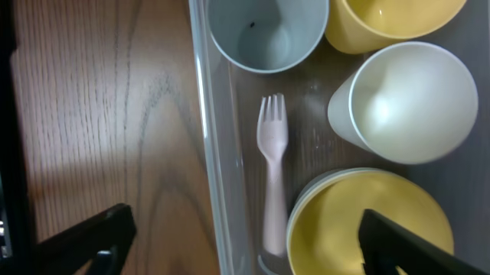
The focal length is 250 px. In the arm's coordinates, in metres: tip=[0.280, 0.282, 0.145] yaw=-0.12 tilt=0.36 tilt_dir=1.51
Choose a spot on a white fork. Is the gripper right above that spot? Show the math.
White fork: pixel (272, 118)
Where the gripper would land: (247, 161)
Gap right in the image: about 0.023 m
Gap up in the image: about 0.042 m
Image right, in the arm's axes = (cos(yaw), sin(yaw)) = (cos(-0.12), sin(-0.12)) = (0.993, -0.120)
Image up, in the arm's axes = (-sin(yaw), cos(yaw)) = (0.120, 0.993)
Move = gap right * image right + gap up * image up = 0.023 * (0.993, -0.120) + 0.042 * (0.120, 0.993) = (0.028, 0.039) m
New position = tip + move = (0.280, 0.282) + (0.028, 0.039) = (0.308, 0.321) m
Length of the move = sqrt(0.028^2 + 0.039^2) = 0.048 m
Lined up (within 0.02 m)? 0.048 >= 0.02, so no
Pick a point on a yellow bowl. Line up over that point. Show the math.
Yellow bowl: pixel (347, 191)
Where the gripper would land: (247, 161)
Gap right in the image: about 0.091 m
Gap up in the image: about -0.023 m
Image right, in the arm's axes = (cos(yaw), sin(yaw)) = (cos(-0.12), sin(-0.12)) = (0.993, -0.120)
Image up, in the arm's axes = (-sin(yaw), cos(yaw)) = (0.120, 0.993)
Move = gap right * image right + gap up * image up = 0.091 * (0.993, -0.120) + (-0.023) * (0.120, 0.993) = (0.088, -0.034) m
New position = tip + move = (0.280, 0.282) + (0.088, -0.034) = (0.368, 0.248) m
Length of the move = sqrt(0.088^2 + (-0.034)^2) = 0.094 m
Lined up to begin with (within 0.02 m)? 0.094 >= 0.02, so no
